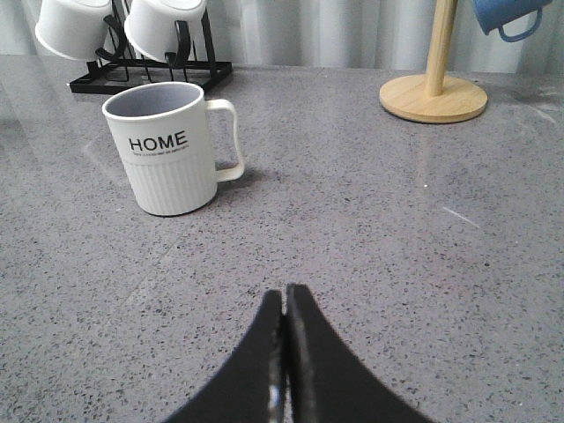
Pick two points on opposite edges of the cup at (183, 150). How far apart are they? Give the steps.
Actual size ≈ 11.2 cm
Edge pixels: (158, 82), (204, 204)
Size in pixels = √((204 - 158)² + (204 - 82)²) = 130 px
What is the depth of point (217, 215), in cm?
37.0
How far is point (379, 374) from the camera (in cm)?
23.6
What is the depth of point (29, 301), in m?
0.301
